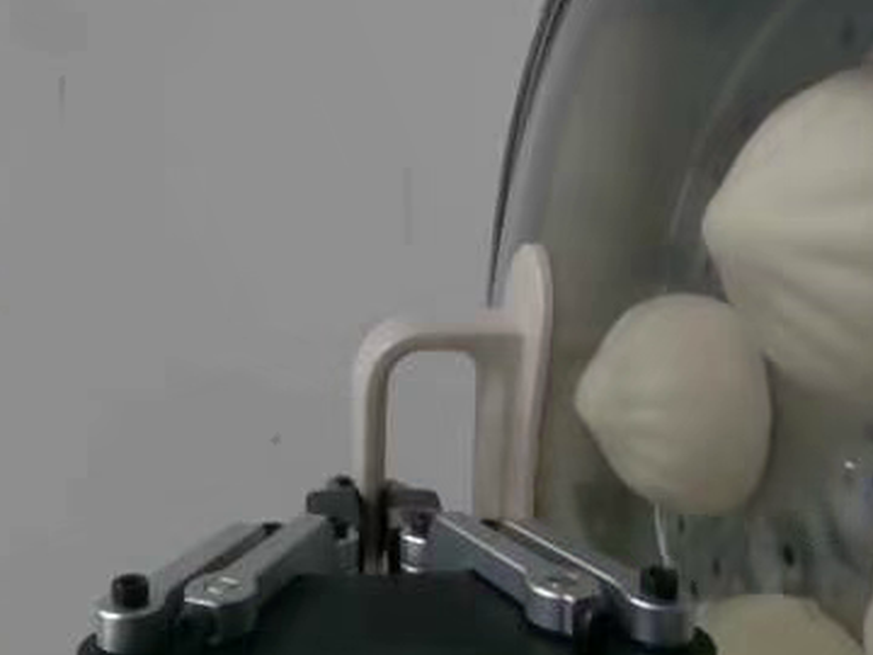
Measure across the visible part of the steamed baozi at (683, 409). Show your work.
Physical size ≈ 7.1 cm
Edges: (627, 314), (738, 502)
Size in the image = √((738 − 627)² + (502 − 314)²) = 218 px
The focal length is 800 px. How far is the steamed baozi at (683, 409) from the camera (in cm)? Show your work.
Depth = focal length × physical size ÷ size in the image = 800 × 7.1 ÷ 218 = 26.1 cm
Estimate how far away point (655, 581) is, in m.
0.16
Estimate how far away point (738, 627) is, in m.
0.23
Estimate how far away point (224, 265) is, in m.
0.51
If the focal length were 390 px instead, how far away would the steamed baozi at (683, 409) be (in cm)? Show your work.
Depth = focal length × physical size ÷ size in the image = 390 × 7.1 ÷ 218 = 12.7 cm
